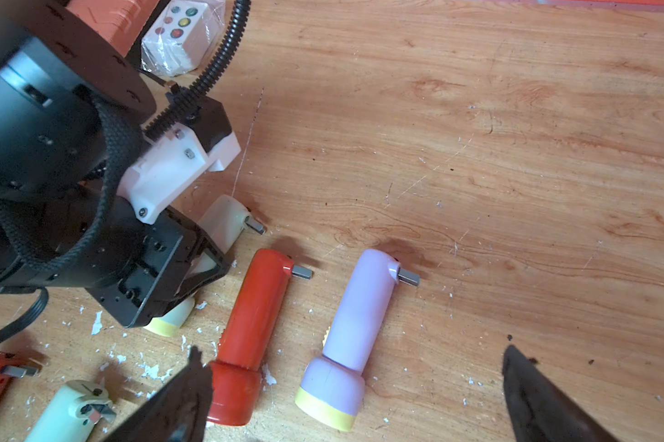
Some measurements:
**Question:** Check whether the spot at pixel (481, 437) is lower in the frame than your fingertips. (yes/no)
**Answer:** Yes.

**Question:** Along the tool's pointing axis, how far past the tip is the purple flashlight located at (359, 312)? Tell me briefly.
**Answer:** Looks like 11.6 centimeters.

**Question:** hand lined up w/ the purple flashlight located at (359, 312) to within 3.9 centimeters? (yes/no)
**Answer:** no

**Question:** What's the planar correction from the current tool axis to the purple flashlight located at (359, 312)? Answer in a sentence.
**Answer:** Move the gripper 0.1 centimeters to the right and 9.2 centimeters down.

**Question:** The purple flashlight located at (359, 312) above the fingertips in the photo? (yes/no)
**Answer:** Yes.

